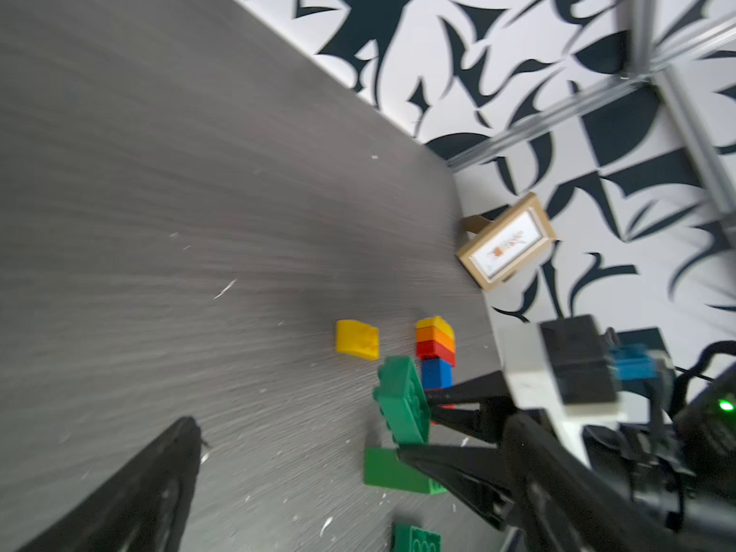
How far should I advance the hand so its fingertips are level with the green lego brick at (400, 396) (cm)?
Approximately 8.3 centimeters
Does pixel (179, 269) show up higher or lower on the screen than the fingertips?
Higher
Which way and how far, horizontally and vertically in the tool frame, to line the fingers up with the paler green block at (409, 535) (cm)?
Right: 6.4 centimeters; down: 29.6 centimeters
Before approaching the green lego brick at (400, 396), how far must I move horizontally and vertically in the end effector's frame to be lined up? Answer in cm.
Right: 3.4 centimeters; down: 8.0 centimeters
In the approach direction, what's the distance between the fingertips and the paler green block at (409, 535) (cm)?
Approximately 10.7 centimeters
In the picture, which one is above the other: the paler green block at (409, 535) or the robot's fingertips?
The robot's fingertips
